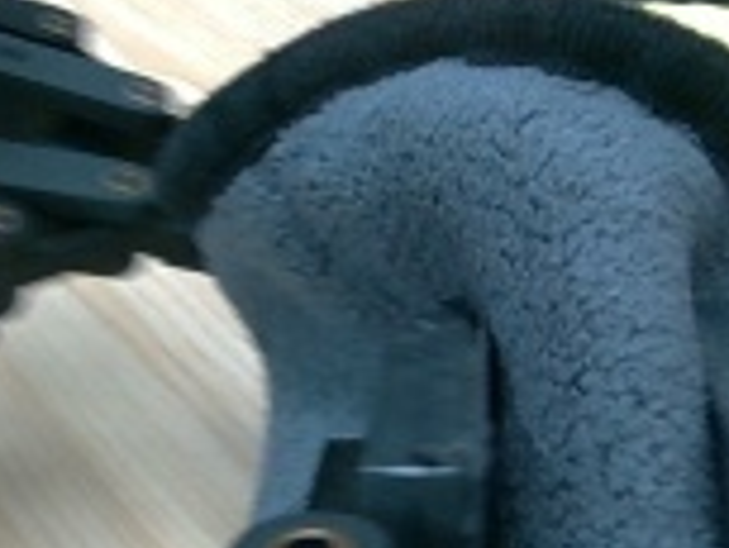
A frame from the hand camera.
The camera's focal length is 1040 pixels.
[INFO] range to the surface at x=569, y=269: 87 mm
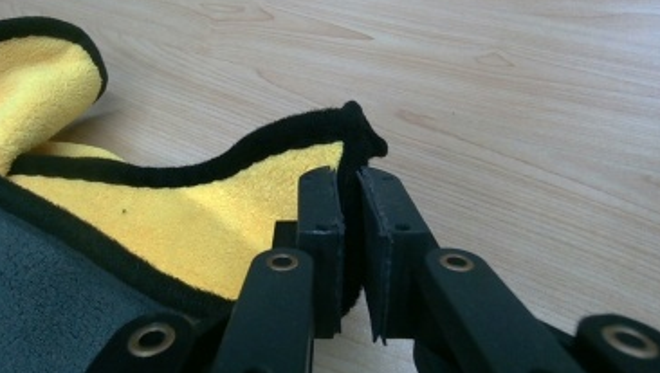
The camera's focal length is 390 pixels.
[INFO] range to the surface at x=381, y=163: 201 mm
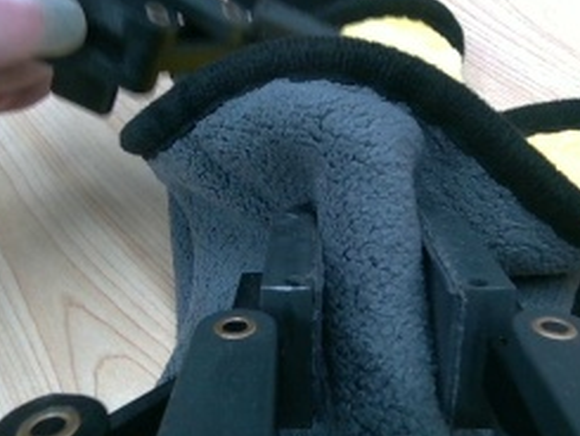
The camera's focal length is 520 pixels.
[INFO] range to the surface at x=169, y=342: 173 mm
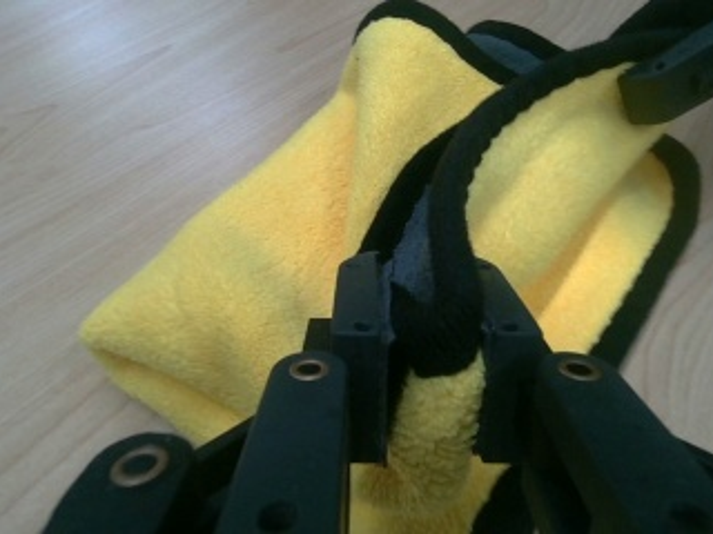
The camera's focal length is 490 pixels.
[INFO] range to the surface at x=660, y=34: 155 mm
